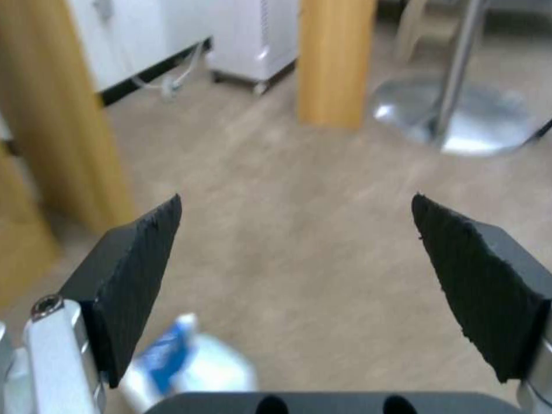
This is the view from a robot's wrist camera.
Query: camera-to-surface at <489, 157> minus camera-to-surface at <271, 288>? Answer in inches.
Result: Around 11.5 in, I think.
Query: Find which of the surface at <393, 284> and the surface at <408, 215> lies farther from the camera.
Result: The surface at <408, 215>, I'd say.
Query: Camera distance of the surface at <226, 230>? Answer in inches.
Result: It's about 28.5 in away.
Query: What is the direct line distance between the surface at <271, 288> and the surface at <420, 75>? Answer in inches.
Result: Around 48.6 in.
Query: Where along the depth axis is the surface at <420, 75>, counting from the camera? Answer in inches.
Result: Around 54.9 in.
